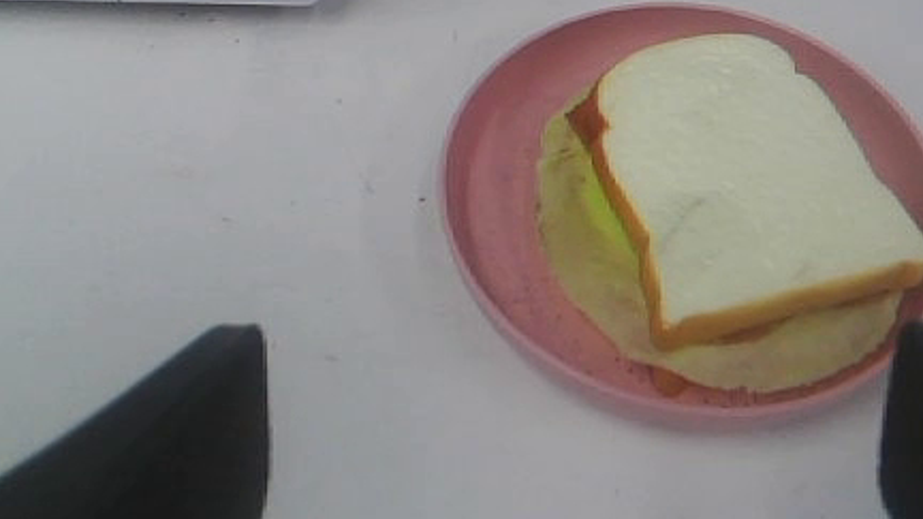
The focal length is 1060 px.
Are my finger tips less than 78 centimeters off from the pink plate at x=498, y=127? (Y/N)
Y

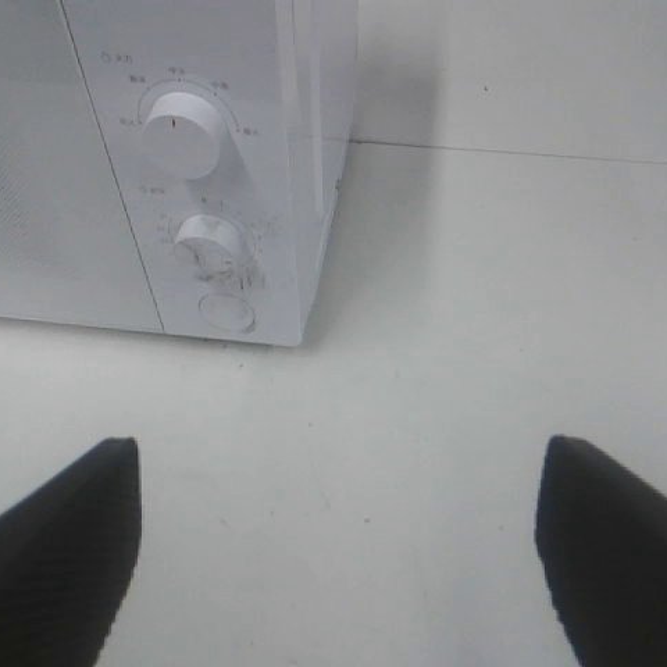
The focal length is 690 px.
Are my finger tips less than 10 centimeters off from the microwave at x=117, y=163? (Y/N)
N

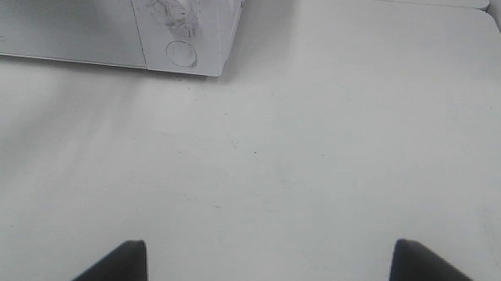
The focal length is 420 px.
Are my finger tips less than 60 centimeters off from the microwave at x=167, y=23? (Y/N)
Y

